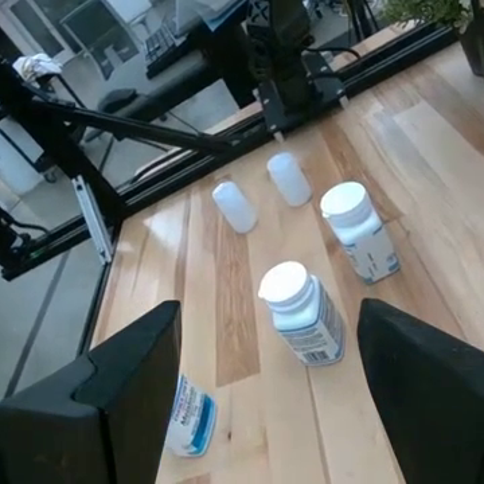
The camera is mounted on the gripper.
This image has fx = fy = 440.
The way the tiny bottle seen at (x=287, y=175) must go, vertically in the frame, to land at the small white-capped bottle seen at (x=304, y=315) is down.
the tiny bottle seen at (x=287, y=175) is the destination; in depth from the camera, the small white-capped bottle seen at (x=304, y=315) goes farther
To line up with the tiny bottle seen at (x=287, y=175), the gripper should sidestep right.
